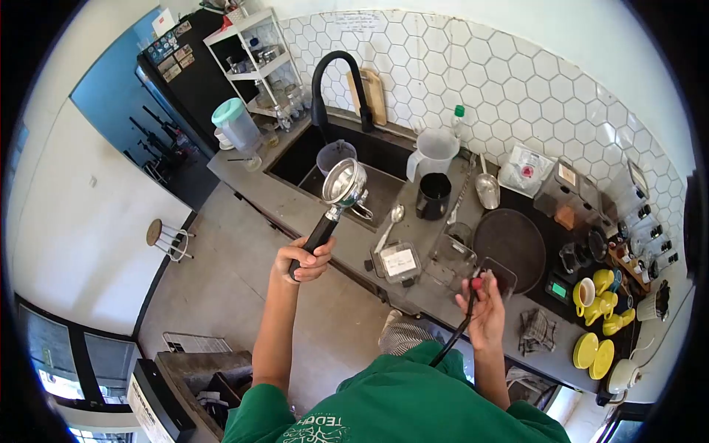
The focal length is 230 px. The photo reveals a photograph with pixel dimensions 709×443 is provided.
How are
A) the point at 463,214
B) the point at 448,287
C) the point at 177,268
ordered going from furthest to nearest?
the point at 177,268, the point at 463,214, the point at 448,287

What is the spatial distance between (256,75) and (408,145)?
72.2cm

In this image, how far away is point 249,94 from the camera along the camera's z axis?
3.334ft

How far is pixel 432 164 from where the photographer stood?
2.173 feet

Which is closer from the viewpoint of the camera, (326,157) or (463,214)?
(463,214)

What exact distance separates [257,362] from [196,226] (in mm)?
2200

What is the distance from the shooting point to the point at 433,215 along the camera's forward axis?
0.679 metres

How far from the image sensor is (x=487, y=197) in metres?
0.656

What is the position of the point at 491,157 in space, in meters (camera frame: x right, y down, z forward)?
(0.511, -0.260, 0.701)

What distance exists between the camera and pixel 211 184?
237.9 cm

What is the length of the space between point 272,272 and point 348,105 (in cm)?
85.8

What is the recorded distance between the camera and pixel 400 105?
76.7 centimetres

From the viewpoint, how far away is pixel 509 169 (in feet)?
1.967

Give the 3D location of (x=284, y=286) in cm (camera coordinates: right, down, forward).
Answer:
(-11.9, 10.3, 37.0)

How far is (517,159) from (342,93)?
75.0 cm

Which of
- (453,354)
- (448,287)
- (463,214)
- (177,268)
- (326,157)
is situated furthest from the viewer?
(177,268)

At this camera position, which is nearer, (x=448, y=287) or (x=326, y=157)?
(x=448, y=287)

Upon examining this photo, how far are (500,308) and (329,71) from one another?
3.256ft

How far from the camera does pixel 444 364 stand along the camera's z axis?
1.361ft

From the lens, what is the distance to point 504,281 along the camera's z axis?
17.76 inches

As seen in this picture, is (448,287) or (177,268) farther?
(177,268)

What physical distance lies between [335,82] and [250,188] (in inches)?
24.13

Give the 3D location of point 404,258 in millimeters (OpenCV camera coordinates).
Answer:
(143, 89, 633)
